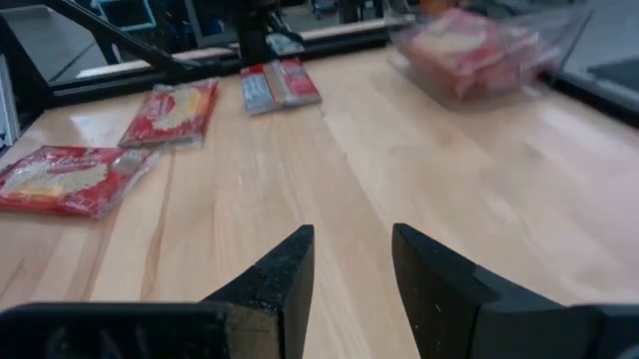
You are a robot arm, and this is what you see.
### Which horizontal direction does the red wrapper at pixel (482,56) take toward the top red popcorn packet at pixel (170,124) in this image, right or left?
left

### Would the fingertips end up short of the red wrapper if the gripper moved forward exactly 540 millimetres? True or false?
false

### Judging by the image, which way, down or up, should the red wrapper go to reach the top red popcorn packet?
down

